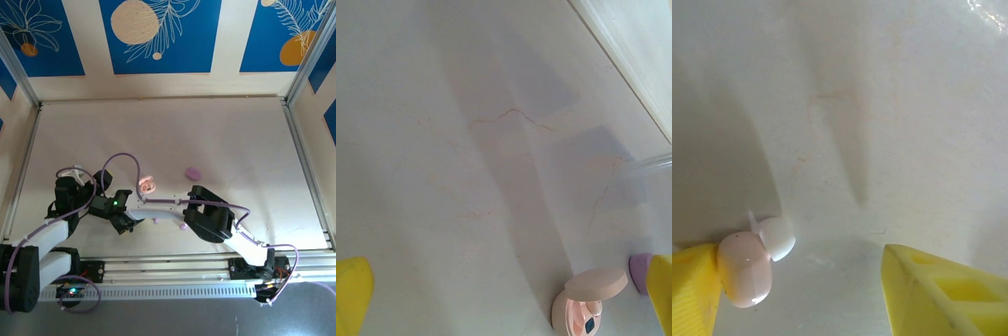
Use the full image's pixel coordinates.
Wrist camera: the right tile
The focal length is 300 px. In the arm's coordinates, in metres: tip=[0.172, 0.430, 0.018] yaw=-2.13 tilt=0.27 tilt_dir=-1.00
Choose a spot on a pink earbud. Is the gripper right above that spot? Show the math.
Pink earbud: pixel (746, 268)
Spot straight below the gripper: (802, 255)
Offset right in the picture ≈ -0.018 m
Offset up in the picture ≈ 0.002 m
Picture right, in the arm's axes = (cos(yaw), sin(yaw)) = (cos(-2.13), sin(-2.13)) = (-0.531, -0.848)
Picture up, in the arm's axes = (-sin(yaw), cos(yaw)) = (0.848, -0.531)
Move = offset right * picture right + offset up * picture up = -0.018 * (-0.531, -0.848) + 0.002 * (0.848, -0.531) = (0.011, 0.014) m
New position = tip + move = (0.172, 0.430) + (0.011, 0.014) = (0.183, 0.444) m
Distance to move = sqrt(0.011^2 + 0.014^2) = 0.018 m
Lined up (within 0.02 m)? 0.018 < 0.02, so yes
